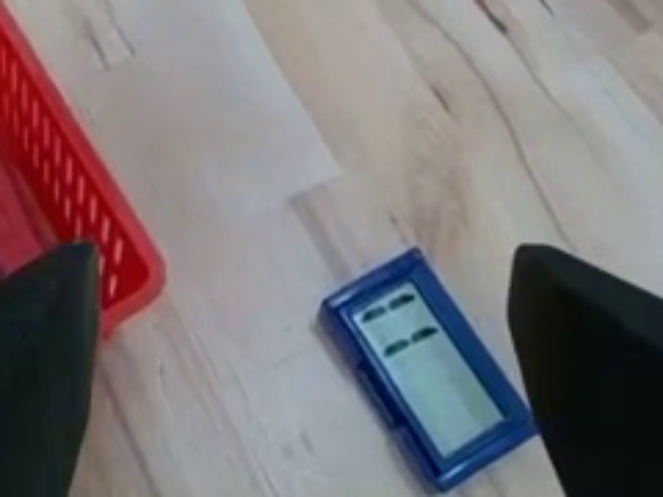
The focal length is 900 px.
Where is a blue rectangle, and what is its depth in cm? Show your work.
Position in the image: (454, 434)
Opposite edges: (365, 273), (486, 462)
Apparent size = √((486 - 365)² + (462 - 273)²) = 224 px
Actual size ≈ 6.2 cm
Depth = focal length · actual size / apparent size = 900 · 6.2 / 224 = 24.9 cm
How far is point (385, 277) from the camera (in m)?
0.270
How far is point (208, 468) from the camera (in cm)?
25.8
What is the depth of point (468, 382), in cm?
25.9
